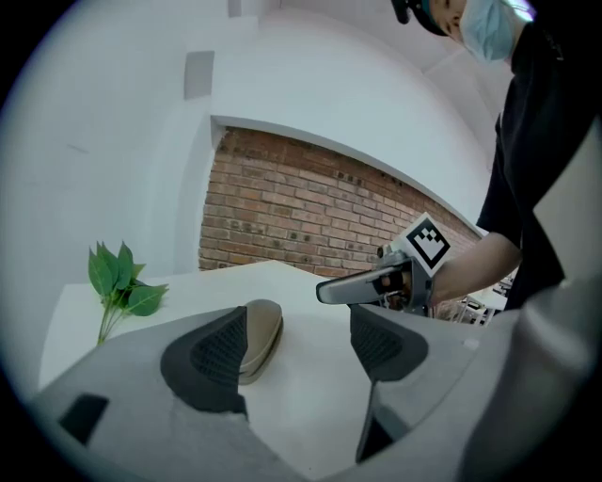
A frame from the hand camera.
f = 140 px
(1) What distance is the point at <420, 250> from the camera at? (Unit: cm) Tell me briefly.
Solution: Around 14.0 centimetres.
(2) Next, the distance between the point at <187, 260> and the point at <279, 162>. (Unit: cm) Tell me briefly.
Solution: Straight line: 70.4 centimetres.
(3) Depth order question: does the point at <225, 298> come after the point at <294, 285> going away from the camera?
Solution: no
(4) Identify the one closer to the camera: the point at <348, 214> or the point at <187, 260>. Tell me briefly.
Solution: I'd say the point at <187, 260>.
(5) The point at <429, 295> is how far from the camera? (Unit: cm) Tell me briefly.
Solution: Roughly 12.3 centimetres.
